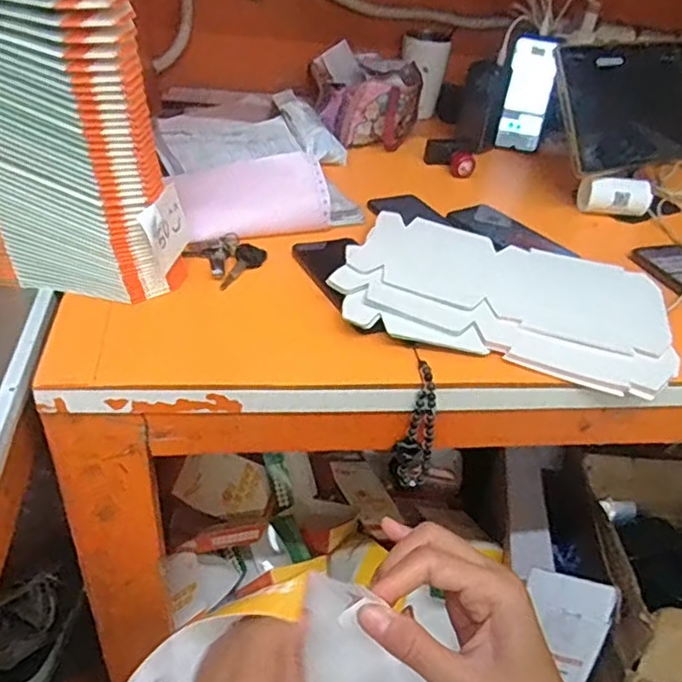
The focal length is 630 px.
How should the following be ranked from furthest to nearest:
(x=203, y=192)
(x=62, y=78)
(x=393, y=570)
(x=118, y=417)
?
(x=203, y=192) → (x=118, y=417) → (x=62, y=78) → (x=393, y=570)

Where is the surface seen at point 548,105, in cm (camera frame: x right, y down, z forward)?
(33.2, -37.6, 103.3)

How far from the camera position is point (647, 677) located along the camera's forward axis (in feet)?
2.944

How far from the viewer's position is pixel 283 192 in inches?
28.88

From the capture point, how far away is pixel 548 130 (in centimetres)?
105.8

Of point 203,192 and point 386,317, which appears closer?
point 386,317

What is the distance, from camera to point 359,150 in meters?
0.988

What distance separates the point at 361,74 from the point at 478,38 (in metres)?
0.261

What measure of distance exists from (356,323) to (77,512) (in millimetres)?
307

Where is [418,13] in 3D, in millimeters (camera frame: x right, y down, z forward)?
(128, -544, 1082)

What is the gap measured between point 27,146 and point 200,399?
241mm

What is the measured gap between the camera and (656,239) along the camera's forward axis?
867 mm

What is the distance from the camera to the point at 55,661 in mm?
991

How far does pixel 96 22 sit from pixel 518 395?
447 mm

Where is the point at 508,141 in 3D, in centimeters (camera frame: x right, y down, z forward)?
(28.1, -33.4, 108.4)

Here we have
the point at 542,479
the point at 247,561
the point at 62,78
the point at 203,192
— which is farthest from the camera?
the point at 542,479

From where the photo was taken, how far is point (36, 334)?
1.772ft

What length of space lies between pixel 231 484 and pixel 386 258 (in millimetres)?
541

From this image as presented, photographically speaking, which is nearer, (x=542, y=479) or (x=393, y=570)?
(x=393, y=570)

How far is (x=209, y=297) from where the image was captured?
615mm

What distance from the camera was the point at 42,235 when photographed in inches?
21.98

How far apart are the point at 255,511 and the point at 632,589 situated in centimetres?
58.6

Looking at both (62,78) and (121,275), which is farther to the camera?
(121,275)
